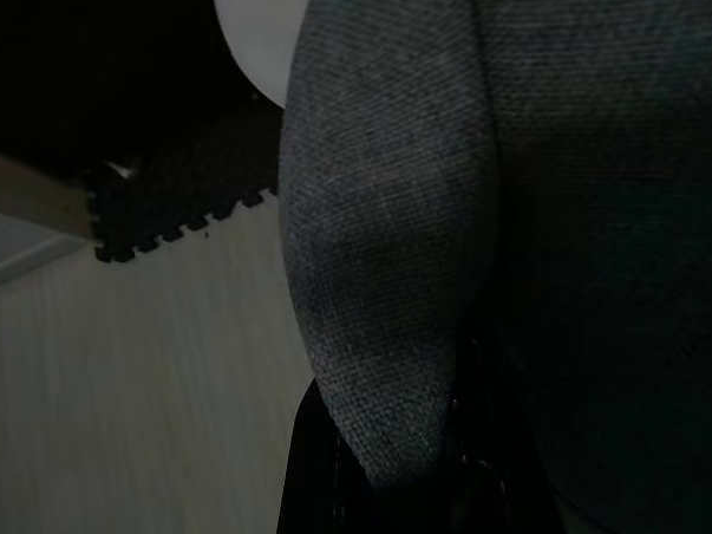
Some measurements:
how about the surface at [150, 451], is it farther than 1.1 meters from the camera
No.

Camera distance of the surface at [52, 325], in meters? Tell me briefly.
The camera sees the surface at [52, 325] at a depth of 0.935 meters.

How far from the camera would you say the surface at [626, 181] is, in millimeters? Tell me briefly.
Relative to the camera, the surface at [626, 181] sits at a depth of 67 millimeters.

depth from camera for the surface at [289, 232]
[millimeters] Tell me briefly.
The surface at [289, 232] has a depth from the camera of 71 millimeters.

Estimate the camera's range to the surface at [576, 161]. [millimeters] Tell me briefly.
The estimated depth of the surface at [576, 161] from the camera is 67 millimeters.

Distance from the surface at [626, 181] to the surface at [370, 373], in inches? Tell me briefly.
Between the surface at [370, 373] and the surface at [626, 181], the distance is 1.8 inches.

